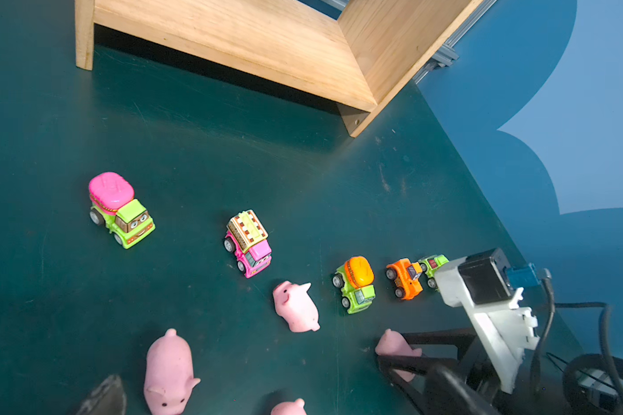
Q: Sideways move to line up with the pink truck @ (x=247, y=243), please. Measure in cm. Tell me briefly.
A: Looks like 1.8 cm to the left.
Q: What lateral offset separates the pink pig @ (x=170, y=381) from the gripper's fingertips? Measure in cm. Tell me briefly.
A: Close to 6.2 cm to the left.
Q: Quick check: fingertips to the pink truck @ (x=247, y=243), along the approach axis, how far? Measure in cm. Tell me briefly.
A: Something like 16.0 cm.
Q: How far does the TCP still need to travel forward to reach the level of the pink pig @ (x=170, y=381)? Measure in cm. Tell me briefly.
A: Approximately 6.4 cm.
